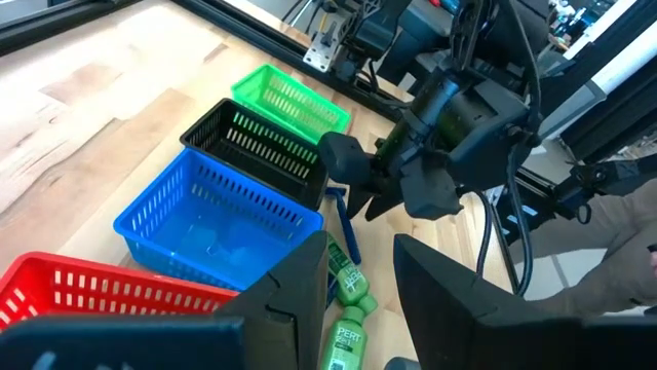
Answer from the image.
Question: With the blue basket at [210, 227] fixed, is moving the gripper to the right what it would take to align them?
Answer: No

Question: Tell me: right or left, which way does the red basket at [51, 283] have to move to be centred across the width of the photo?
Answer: Right

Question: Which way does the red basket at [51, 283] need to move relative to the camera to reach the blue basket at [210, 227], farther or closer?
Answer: Farther

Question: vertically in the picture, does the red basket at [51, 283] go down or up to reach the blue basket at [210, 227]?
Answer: Up

